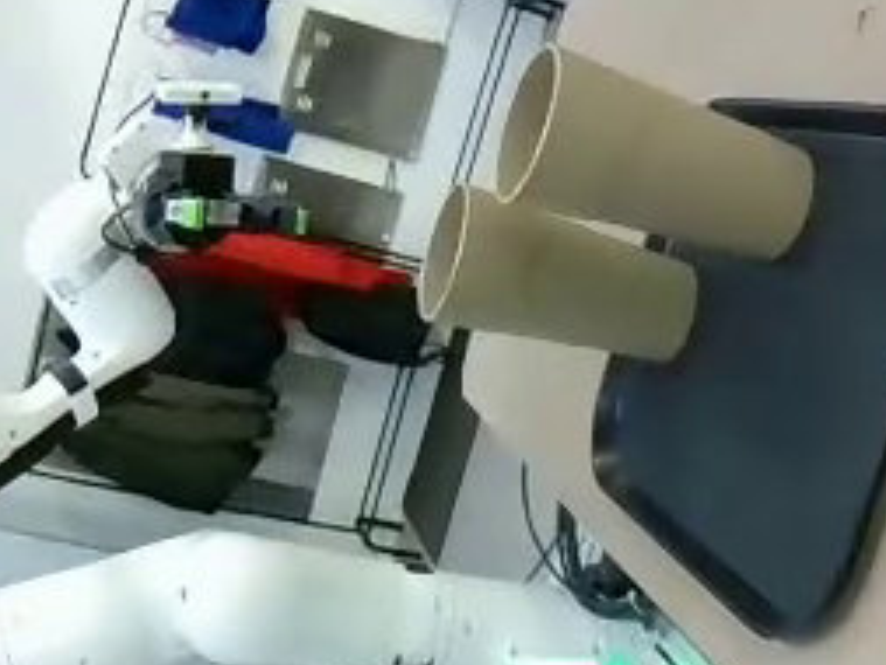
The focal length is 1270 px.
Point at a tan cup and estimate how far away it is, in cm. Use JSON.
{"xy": [607, 148], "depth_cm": 61.6}
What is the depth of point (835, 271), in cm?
63.4
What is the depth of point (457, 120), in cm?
433.8
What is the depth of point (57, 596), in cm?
95.8
